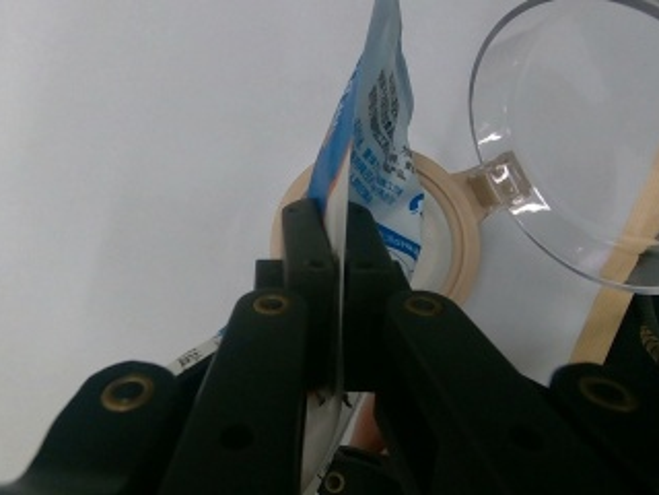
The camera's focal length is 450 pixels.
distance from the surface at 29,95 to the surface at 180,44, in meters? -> Just about 0.10 meters.
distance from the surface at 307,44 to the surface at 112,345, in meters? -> Just about 0.22 meters.
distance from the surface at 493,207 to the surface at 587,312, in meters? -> Just about 0.15 meters.
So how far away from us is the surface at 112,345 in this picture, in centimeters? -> I'd say 27 centimeters.
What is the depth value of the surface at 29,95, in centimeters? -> Maybe 26 centimeters.
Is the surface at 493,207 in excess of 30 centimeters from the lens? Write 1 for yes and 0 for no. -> 0
